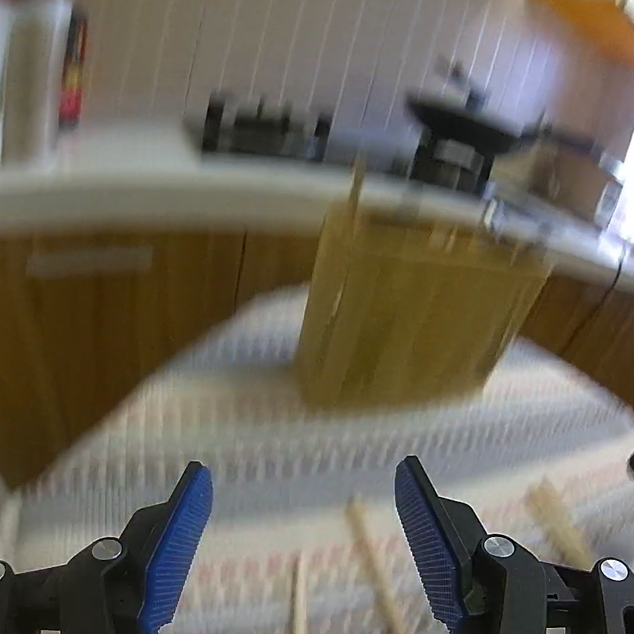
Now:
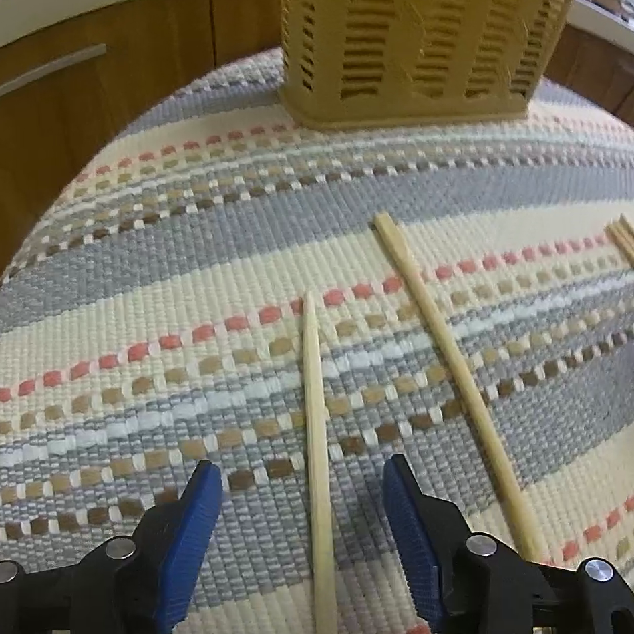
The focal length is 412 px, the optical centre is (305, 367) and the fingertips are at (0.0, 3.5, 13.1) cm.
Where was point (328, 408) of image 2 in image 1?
[306, 630]
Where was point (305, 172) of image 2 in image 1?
[307, 448]
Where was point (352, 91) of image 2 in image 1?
[351, 381]
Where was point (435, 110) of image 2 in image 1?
[411, 397]
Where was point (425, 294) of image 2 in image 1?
[377, 559]
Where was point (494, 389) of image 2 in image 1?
[414, 625]
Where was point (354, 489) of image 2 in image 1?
out of view
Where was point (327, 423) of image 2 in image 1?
out of view
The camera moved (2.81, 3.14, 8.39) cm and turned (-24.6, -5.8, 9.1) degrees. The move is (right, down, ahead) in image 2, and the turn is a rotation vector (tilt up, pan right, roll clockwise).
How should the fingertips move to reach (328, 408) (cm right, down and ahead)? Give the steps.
Match in image 1: (306, 630)
Lens distortion: too large to triangulate
Depth by eye ~ 14.0 cm
Right of the camera = (x - centre x) * depth / focal length = (328 - 305) * 14.0 / 412 = 0.8 cm
Down from the camera = (y - centre y) * depth / focal length = (408 - 367) * 14.0 / 412 = 1.4 cm
From the fingertips = (right, down, depth) - fingertips = (0.8, 1.4, 14.0) - (0.0, 3.5, 13.1) = (0.8, -2.1, 0.9) cm
If I closed now, would that point be between the fingertips? maybe
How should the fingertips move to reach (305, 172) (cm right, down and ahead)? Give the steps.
Match in image 1: (307, 448)
Lens distortion: too large to triangulate
Depth by eye ~ 19.1 cm
Right of the camera ~ 0.0 cm
Down from the camera ~ -9.9 cm
From the fingertips = (right, down, depth) - fingertips = (0.0, -9.9, 19.1) - (0.0, 3.5, 13.1) = (0.0, -13.4, 6.0) cm
If I closed now, would that point be between the fingertips? no
